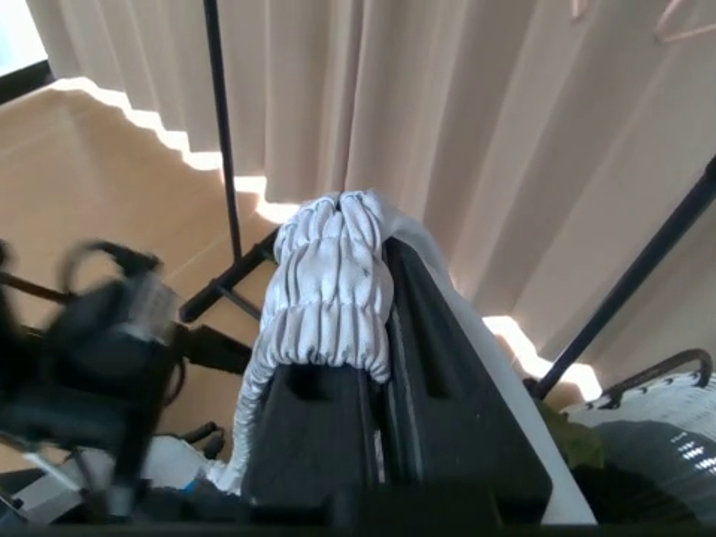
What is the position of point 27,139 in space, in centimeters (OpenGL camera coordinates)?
(-102.1, 39.9, -142.5)

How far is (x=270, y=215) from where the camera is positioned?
128.4 centimetres

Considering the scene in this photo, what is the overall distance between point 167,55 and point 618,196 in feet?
3.369

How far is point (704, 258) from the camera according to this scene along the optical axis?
2.845 ft

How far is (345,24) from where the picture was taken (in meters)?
0.880

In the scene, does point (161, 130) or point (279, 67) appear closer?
point (279, 67)

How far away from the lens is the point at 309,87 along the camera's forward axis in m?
0.995

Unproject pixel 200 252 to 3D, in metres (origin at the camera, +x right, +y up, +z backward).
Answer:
(-0.398, 0.039, -1.202)

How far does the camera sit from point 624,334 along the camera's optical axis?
3.503 ft

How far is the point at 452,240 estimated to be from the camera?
3.630 feet

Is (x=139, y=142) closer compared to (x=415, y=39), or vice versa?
(x=415, y=39)

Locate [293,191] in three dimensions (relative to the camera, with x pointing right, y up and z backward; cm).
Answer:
(-16.5, 19.3, -121.8)

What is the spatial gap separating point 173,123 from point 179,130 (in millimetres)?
28

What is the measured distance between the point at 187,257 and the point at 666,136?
1.008 m

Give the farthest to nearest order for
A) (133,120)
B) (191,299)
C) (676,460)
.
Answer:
(133,120), (191,299), (676,460)

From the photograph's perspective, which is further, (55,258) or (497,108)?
(55,258)

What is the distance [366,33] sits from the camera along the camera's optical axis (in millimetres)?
844

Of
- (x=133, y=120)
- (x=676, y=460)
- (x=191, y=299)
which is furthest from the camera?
(x=133, y=120)

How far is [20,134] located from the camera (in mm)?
1432

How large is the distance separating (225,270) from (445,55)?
27.05 inches

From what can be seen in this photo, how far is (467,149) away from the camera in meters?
0.918

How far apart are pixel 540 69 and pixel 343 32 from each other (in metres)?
0.355

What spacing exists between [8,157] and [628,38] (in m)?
1.572
